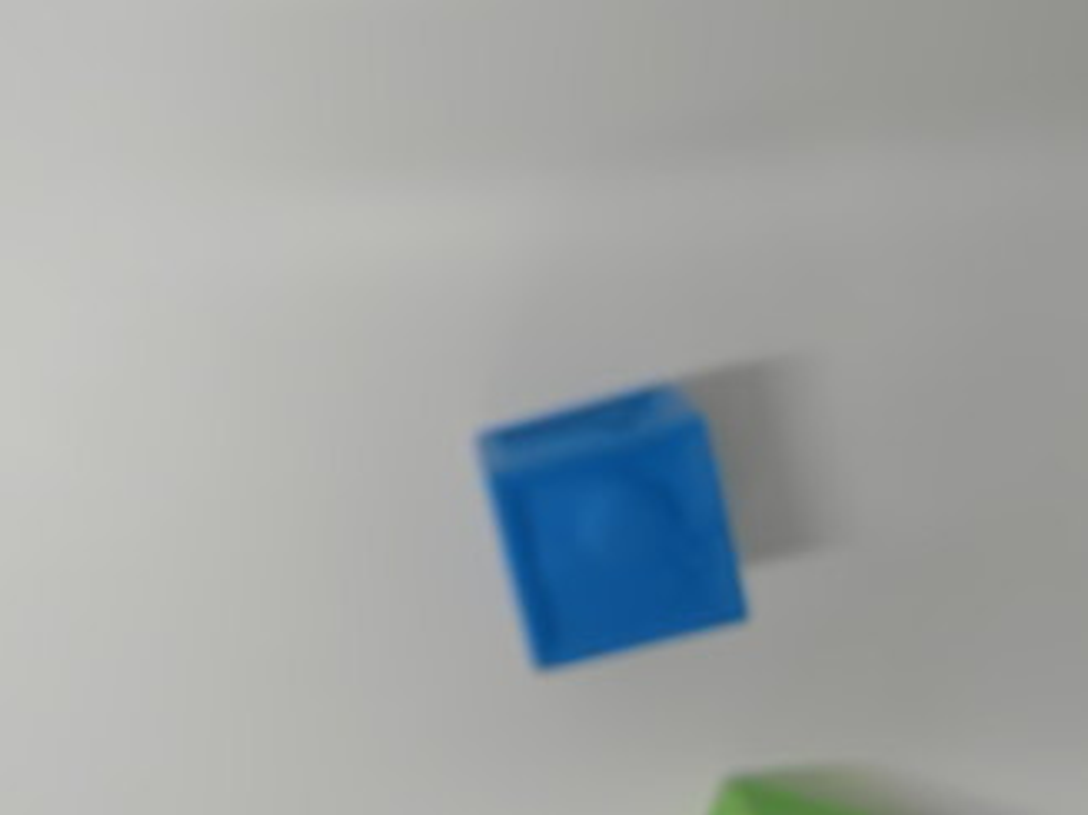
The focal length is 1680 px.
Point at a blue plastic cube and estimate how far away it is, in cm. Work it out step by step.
Position in the image: (607, 490)
Edge pixels: (585, 407), (643, 640)
Apparent span = sqrt((643 - 585)**2 + (640 - 407)**2) = 240 px
Actual span ~ 6.2 cm
Depth = focal length * actual span / apparent span = 1680 * 6.2 / 240 = 43.4 cm
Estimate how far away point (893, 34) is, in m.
0.432
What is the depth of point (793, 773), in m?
0.475
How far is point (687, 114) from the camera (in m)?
0.438
